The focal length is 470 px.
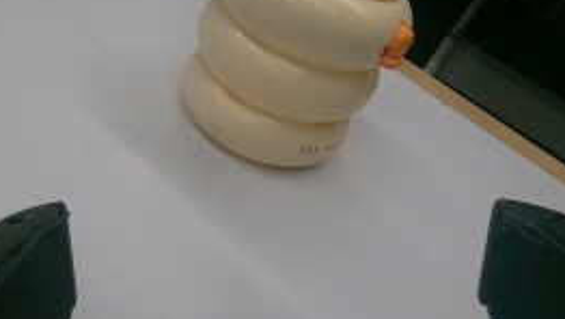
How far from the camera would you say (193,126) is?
266 mm

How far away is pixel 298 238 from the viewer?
235 millimetres

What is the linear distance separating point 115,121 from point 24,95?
4.6 cm

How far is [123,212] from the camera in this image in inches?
7.93

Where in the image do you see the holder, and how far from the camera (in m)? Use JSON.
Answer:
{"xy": [294, 52], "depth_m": 0.218}

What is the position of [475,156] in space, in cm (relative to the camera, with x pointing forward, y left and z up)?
(38.2, -14.9, 0.2)

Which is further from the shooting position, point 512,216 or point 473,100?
point 473,100

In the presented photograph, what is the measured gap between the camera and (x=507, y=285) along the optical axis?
0.088m

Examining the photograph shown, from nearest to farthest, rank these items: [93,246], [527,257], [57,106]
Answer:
[527,257]
[93,246]
[57,106]

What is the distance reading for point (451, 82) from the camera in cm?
178.8

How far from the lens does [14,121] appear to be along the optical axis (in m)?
0.213

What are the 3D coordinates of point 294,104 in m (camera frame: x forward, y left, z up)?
(0.233, -0.005, 0.027)

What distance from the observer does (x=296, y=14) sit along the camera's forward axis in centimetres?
20.9

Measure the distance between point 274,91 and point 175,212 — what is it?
0.245 ft

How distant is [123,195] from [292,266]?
3.34 inches

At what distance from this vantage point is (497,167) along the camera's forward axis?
38.2 centimetres

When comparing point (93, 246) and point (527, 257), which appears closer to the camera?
point (527, 257)

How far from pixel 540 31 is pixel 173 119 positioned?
5.510 feet
